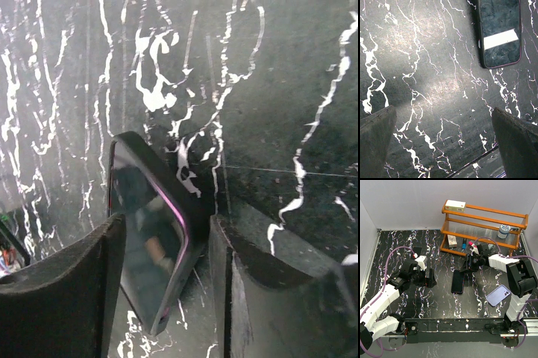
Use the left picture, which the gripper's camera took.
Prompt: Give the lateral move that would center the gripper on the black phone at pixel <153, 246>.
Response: 0.009m to the left

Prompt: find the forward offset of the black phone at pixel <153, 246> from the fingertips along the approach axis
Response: 0.007m

